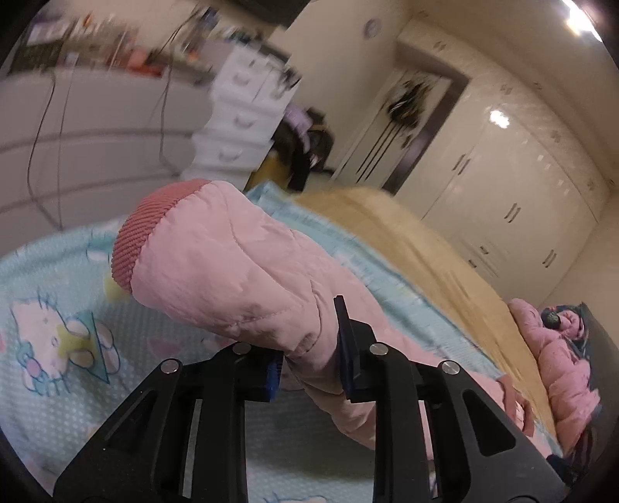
Between the ribbed cuff at <139, 226> and the spot at pixel <462, 219>, which is at greater depth? The spot at pixel <462, 219>.
Seen from the camera, which is farther off, the spot at pixel <263, 364> or the spot at pixel <491, 187>? The spot at pixel <491, 187>.
Estimate the extra distance from the camera to the spot at pixel <277, 61> compared with the spot at pixel <166, 241>. [centimetres] About 86 cm.
Tell me the distance between the camera and the spot at pixel <199, 243>. [centimetres] About 7 cm.
Along the viewing direction, how far away is the spot at pixel <282, 138>? [centimetres] About 132 cm.
